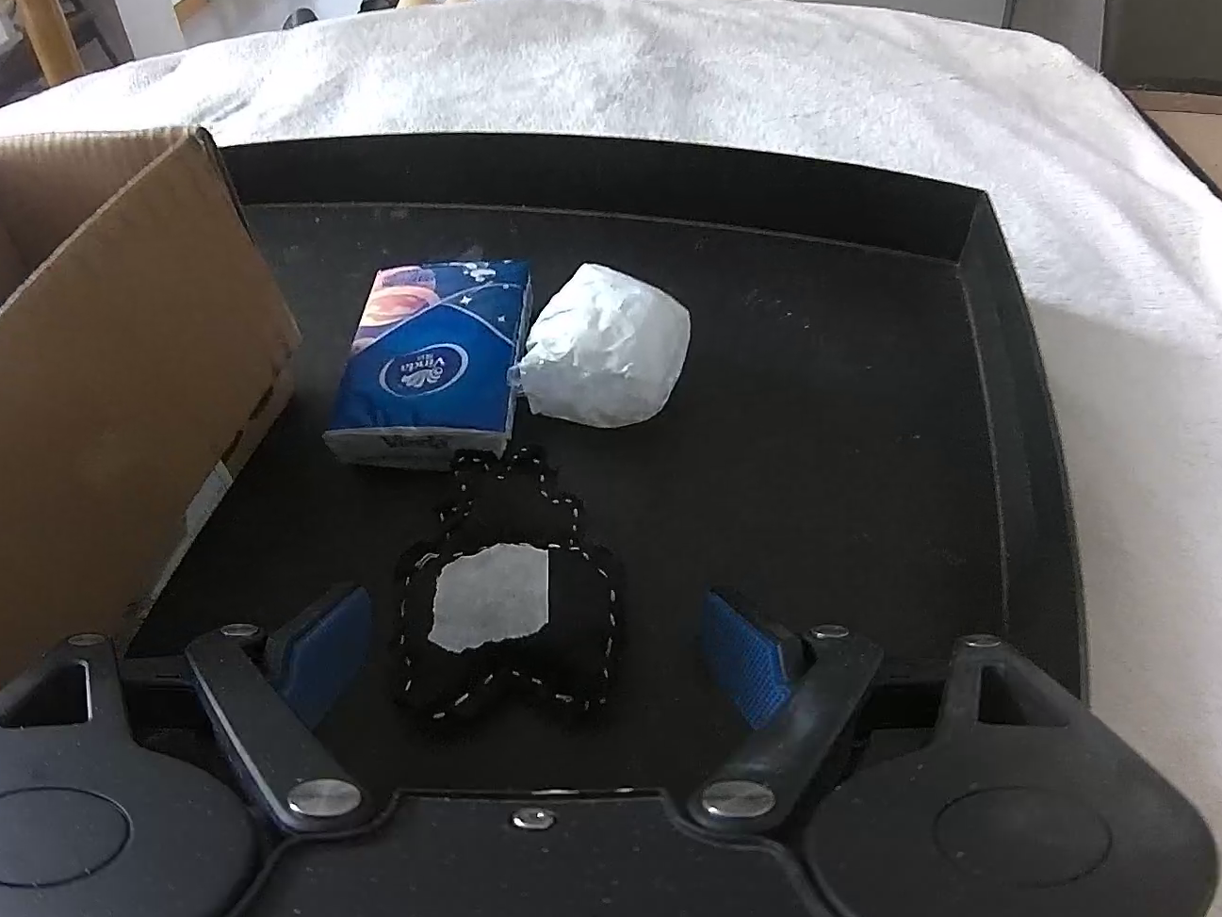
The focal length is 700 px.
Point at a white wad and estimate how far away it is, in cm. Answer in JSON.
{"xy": [609, 357], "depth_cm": 16.0}
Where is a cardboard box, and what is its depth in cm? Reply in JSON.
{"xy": [43, 409], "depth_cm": 11.4}
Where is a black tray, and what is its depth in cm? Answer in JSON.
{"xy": [1013, 409], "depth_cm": 15.1}
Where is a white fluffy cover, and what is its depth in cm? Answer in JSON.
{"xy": [750, 79], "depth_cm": 31.9}
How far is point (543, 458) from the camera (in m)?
0.16
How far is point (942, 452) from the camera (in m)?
0.16
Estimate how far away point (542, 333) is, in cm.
17.4
